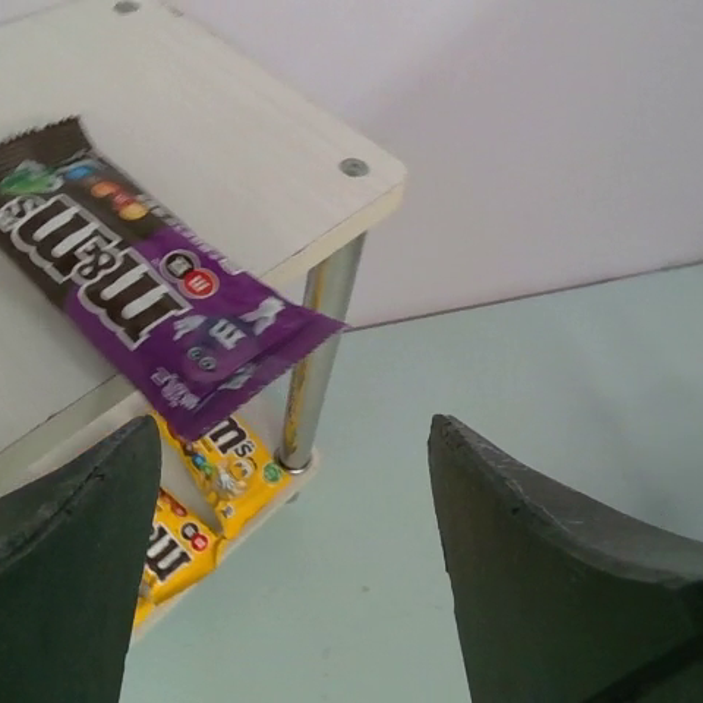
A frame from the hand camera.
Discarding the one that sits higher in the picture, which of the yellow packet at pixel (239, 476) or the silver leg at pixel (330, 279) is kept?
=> The yellow packet
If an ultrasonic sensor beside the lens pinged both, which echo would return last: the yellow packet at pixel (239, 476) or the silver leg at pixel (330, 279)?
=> The yellow packet
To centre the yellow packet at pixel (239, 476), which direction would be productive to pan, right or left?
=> Left
